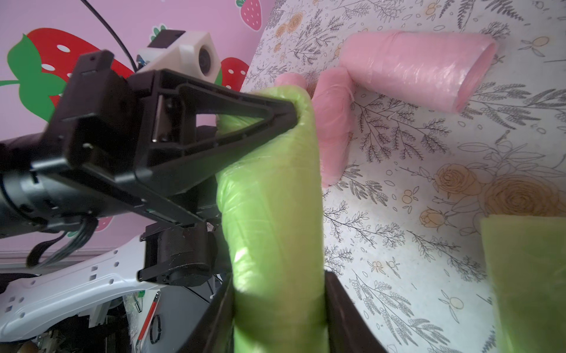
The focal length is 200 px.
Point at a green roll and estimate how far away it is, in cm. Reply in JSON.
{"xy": [272, 239], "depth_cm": 8.2}
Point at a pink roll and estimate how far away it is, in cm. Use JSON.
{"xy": [427, 69], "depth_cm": 18.0}
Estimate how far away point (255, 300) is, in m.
0.077
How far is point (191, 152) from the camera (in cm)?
10.3
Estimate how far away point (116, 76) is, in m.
0.102
